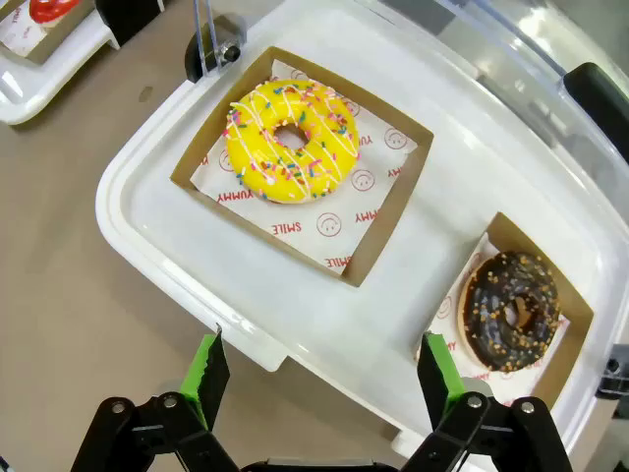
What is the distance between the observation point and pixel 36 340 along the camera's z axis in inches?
8.48

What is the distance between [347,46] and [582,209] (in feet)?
0.921

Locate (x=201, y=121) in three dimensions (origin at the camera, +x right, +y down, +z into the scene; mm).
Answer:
(-84, -91, 246)

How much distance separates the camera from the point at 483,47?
0.277 m

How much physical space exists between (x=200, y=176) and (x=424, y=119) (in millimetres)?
187

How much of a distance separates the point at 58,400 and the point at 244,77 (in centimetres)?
28.9

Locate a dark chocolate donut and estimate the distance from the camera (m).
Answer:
(510, 311), 0.244 m

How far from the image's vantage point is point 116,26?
0.238m

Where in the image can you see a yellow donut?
[292,140]

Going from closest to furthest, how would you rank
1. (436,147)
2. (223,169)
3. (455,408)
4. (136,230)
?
1. (455,408)
2. (136,230)
3. (223,169)
4. (436,147)

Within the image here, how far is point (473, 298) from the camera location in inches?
9.17

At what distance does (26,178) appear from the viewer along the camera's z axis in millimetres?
233

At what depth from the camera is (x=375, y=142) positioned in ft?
0.860

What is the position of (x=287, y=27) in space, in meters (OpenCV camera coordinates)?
(-0.024, -0.187, 0.269)

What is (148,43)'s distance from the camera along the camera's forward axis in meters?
0.265

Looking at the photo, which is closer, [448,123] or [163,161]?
[163,161]

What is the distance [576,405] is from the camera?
0.782 feet

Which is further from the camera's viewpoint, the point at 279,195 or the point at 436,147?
the point at 436,147

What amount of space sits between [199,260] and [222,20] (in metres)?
0.162
